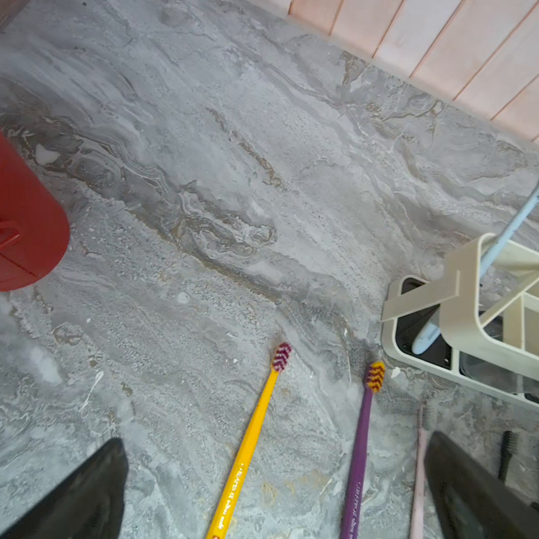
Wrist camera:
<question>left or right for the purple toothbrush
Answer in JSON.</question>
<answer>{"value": "right"}</answer>
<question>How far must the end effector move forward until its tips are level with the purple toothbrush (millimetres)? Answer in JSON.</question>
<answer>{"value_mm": 144}</answer>
